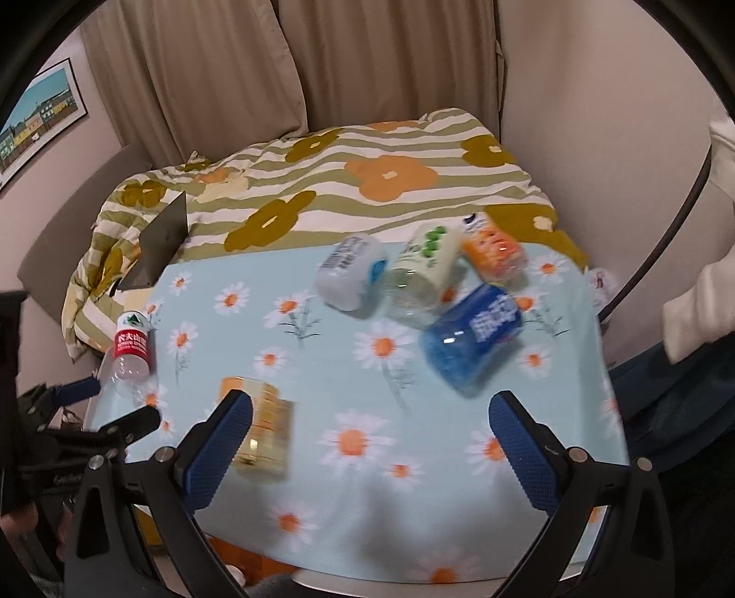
**How far is the surface at column 146, row 398 located from the blue cup at column 473, row 343? Round it.**
16 in.

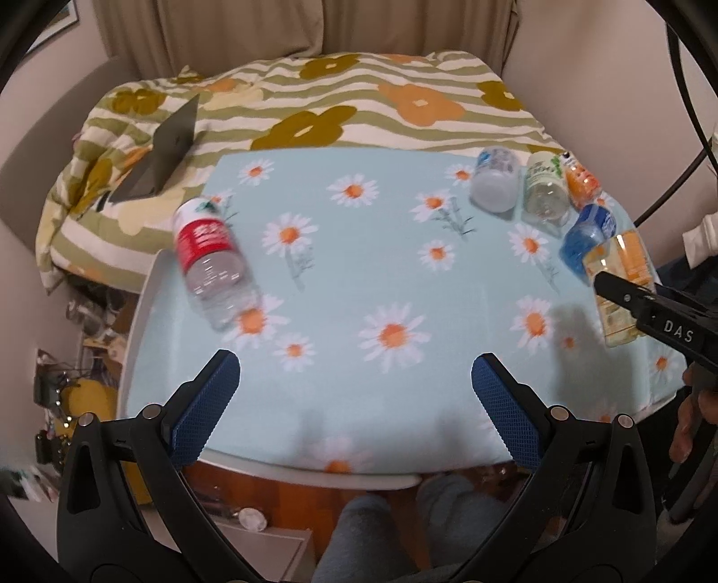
**How far is the surface at column 352, row 364 located from the table at column 359, row 278? Round it.**
3 in.

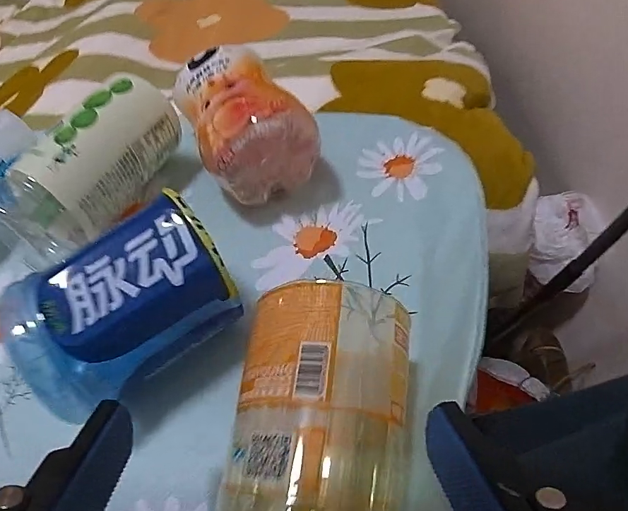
**How far is the blue cup at column 127, row 307 located from the green-and-white cup at column 99, row 151? Round it.**
4 in.

